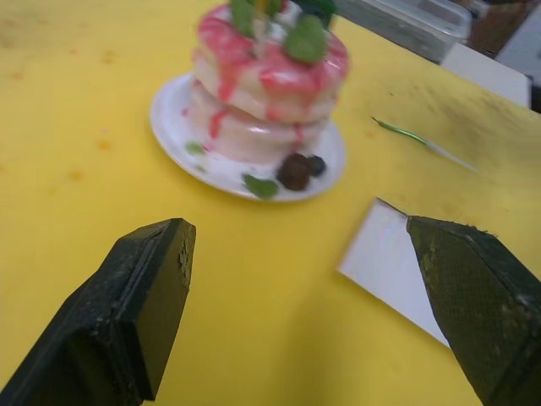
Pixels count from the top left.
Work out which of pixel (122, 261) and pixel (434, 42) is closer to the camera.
Pixel (122, 261)
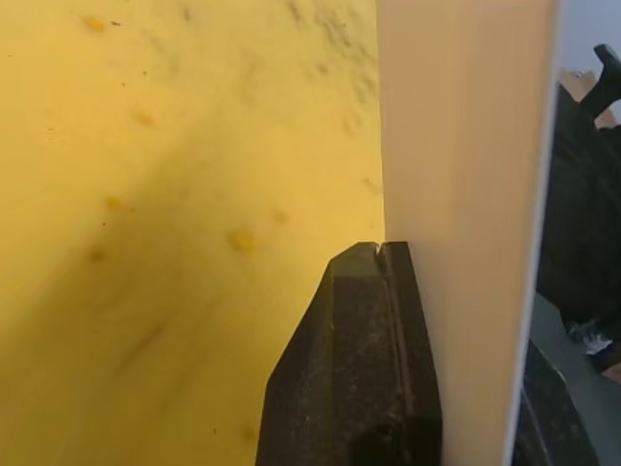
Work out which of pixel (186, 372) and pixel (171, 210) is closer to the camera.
Pixel (186, 372)
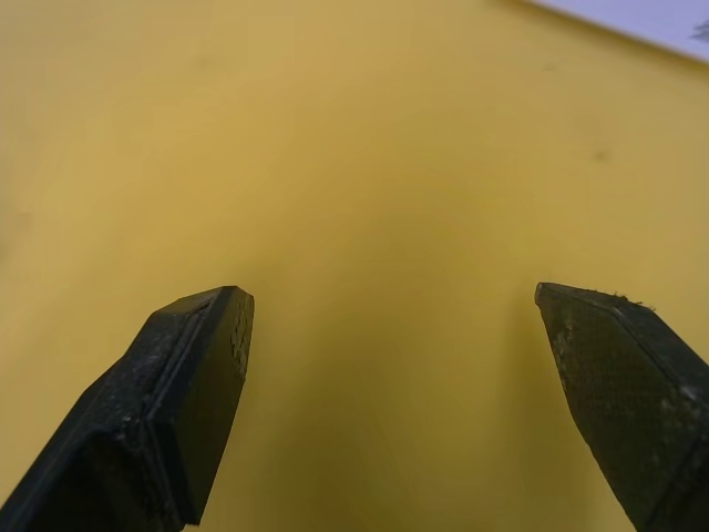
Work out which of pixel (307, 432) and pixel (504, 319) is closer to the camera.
Pixel (307, 432)
